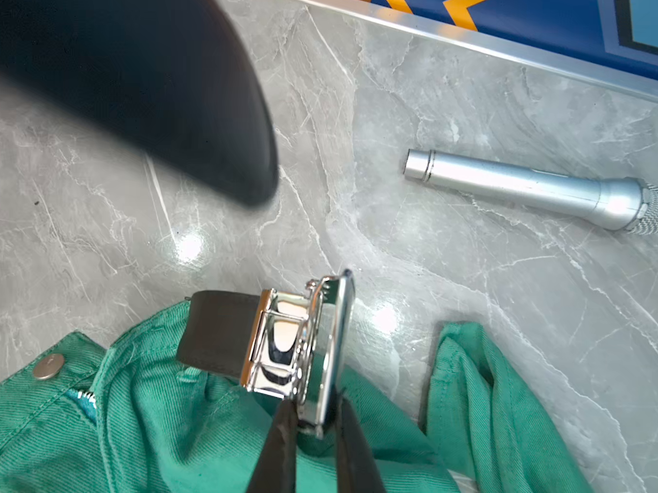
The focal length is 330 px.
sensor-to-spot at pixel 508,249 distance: 33.4 cm.
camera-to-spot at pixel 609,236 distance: 33.6 cm.
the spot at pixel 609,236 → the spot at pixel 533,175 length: 10.3 cm.
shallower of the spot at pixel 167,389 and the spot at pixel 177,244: The spot at pixel 167,389.
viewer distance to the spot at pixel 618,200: 30.0 cm.
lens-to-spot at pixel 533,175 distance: 31.5 cm.
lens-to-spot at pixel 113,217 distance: 34.1 cm.
